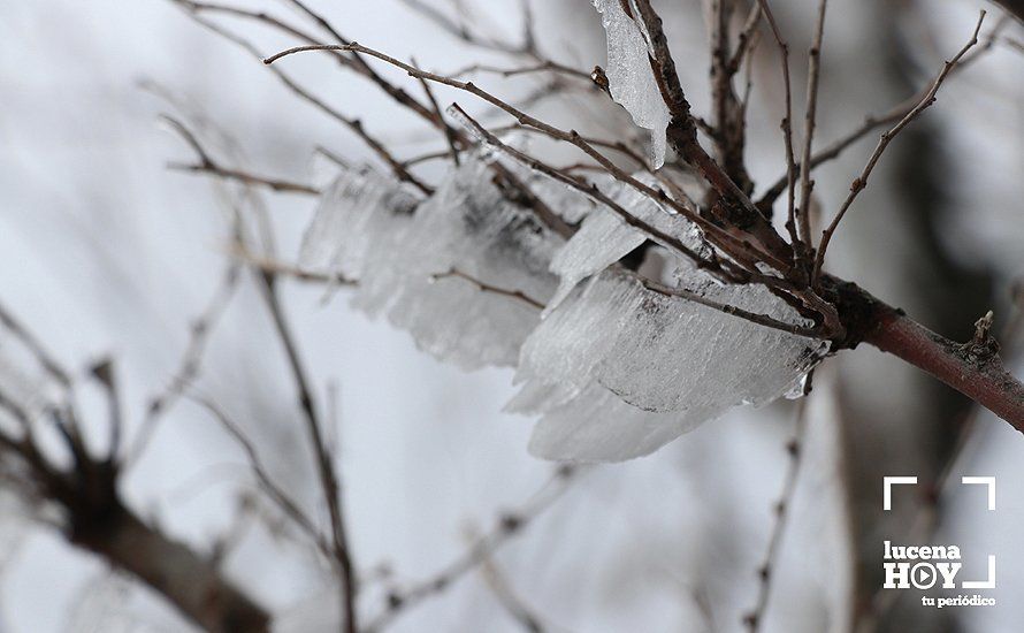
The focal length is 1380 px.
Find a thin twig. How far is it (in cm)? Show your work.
Position in the image: (553, 134)
Edge pixels: (282, 51), (788, 262)
Span in the image = sqrt((788 - 282)^2 + (262 - 51)^2) = 548 px
Real span ≈ 16.0 cm
Depth = focal length * real span / span in the image = 1380 * 16.0 / 548 = 40.3 cm
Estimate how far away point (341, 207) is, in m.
0.501
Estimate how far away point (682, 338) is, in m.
0.431
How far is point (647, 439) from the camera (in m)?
0.455
